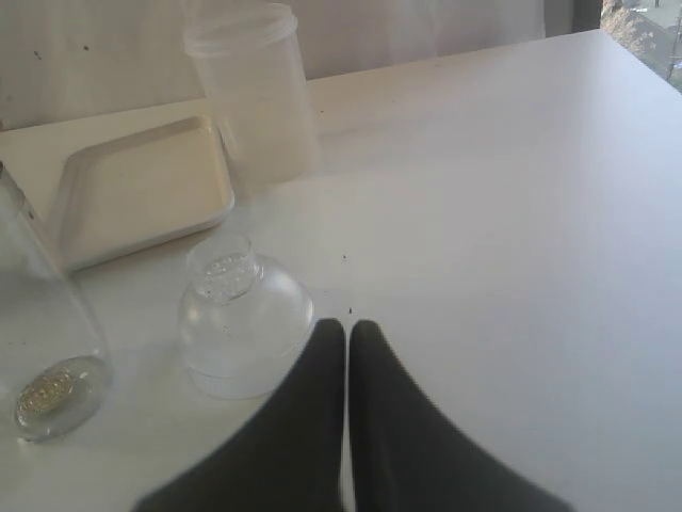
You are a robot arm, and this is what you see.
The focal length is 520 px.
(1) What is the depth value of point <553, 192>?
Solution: 16.8 inches
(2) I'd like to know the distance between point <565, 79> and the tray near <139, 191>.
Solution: 18.7 inches
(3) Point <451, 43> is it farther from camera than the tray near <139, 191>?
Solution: Yes
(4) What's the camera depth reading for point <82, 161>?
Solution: 24.2 inches
